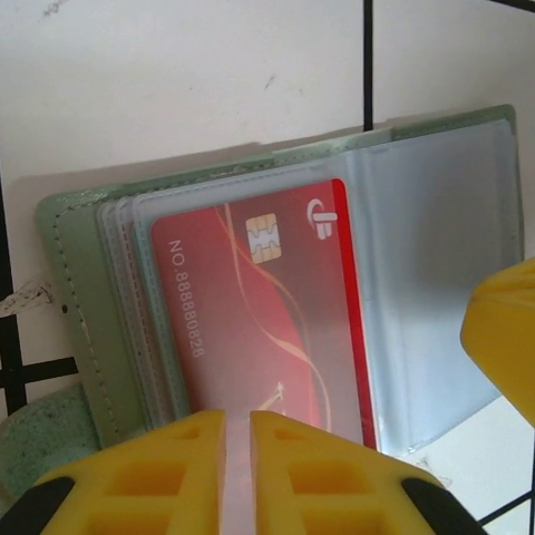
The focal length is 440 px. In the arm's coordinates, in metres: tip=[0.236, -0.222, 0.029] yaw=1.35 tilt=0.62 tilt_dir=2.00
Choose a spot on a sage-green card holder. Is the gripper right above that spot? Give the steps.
Sage-green card holder: pixel (78, 292)
Spot straight below the gripper: (213, 410)
Gap right in the image ≈ -0.028 m
Gap up in the image ≈ 0.030 m
Image right, in the arm's axes = (cos(yaw), sin(yaw)) = (cos(1.35), sin(1.35)) = (0.219, 0.976)
Image up, in the arm's axes = (-sin(yaw), cos(yaw)) = (-0.976, 0.219)
Move = gap right * image right + gap up * image up = -0.028 * (0.219, 0.976) + 0.030 * (-0.976, 0.219) = (-0.035, -0.021) m
Target = tip + move = (0.236, -0.222) + (-0.035, -0.021) = (0.201, -0.243) m
Distance to move = sqrt((-0.035)^2 + (-0.021)^2) = 0.041 m
Lined up (within 0.02 m)? 0.041 >= 0.02, so no
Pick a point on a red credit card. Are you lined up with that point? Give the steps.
Red credit card: pixel (256, 323)
Spot straight below the gripper: (213, 410)
Gap right in the image ≈ 0.011 m
Gap up in the image ≈ 0.020 m
Image right, in the arm's axes = (cos(yaw), sin(yaw)) = (cos(1.35), sin(1.35)) = (0.219, 0.976)
Image up, in the arm's axes = (-sin(yaw), cos(yaw)) = (-0.976, 0.219)
Move = gap right * image right + gap up * image up = 0.011 * (0.219, 0.976) + 0.020 * (-0.976, 0.219) = (-0.017, 0.015) m
Target = tip + move = (0.236, -0.222) + (-0.017, 0.015) = (0.219, -0.207) m
Distance to move = sqrt((-0.017)^2 + 0.015^2) = 0.023 m
Lined up (within 0.02 m)? 0.023 >= 0.02, so no
